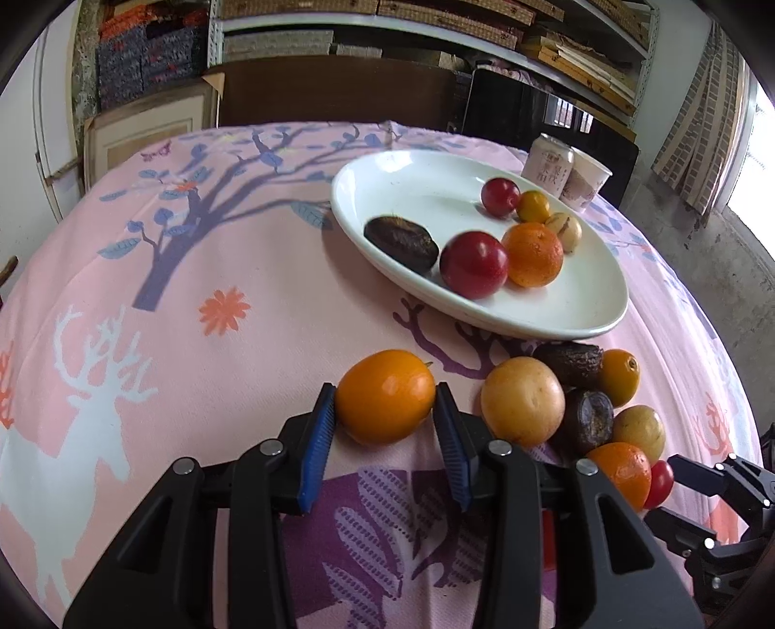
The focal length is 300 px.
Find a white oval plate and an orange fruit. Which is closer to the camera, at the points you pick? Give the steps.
White oval plate: pixel (557, 310), depth ≈ 19.0 cm
Orange fruit: pixel (385, 396), depth ≈ 10.4 cm
Compare the depths: 10.4 < 19.0
Closer to the camera: orange fruit
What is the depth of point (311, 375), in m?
0.139
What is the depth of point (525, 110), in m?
0.818
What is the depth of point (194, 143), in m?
0.325
